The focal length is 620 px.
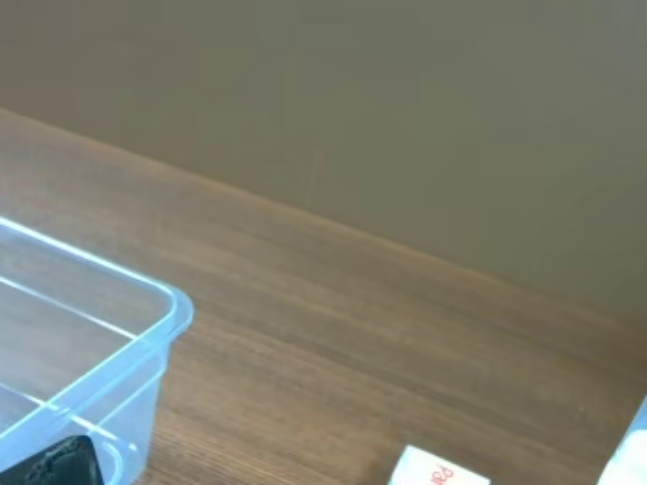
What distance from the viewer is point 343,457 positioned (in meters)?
0.363

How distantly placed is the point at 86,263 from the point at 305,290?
0.744 ft

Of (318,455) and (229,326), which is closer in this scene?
(318,455)

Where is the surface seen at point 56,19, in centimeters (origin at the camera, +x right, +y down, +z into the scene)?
(-27.5, -23.3, 68.9)

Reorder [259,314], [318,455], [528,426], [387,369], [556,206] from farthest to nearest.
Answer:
[556,206]
[259,314]
[387,369]
[528,426]
[318,455]

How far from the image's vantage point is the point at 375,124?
0.604 metres

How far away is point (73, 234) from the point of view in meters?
0.537

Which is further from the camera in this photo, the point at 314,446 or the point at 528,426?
the point at 528,426

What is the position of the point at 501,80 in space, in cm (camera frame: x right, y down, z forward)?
(16.2, -14.7, 54.4)

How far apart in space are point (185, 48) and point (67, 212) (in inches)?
7.99

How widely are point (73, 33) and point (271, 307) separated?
15.62 inches

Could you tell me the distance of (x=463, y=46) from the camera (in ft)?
1.788

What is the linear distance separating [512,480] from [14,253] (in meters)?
0.312

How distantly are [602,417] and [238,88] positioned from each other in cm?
45.8

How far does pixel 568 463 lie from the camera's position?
0.390 metres

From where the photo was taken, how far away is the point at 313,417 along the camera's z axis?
0.391 m

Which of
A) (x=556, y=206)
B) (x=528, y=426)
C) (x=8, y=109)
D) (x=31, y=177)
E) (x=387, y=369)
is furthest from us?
(x=8, y=109)

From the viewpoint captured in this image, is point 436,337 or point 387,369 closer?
point 387,369

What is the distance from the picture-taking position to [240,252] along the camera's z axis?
568mm

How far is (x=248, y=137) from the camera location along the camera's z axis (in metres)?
0.661

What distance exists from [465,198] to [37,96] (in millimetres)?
489

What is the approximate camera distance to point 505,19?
52.3cm

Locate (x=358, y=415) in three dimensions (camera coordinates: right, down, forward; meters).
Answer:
(0.024, 0.111, 0.398)
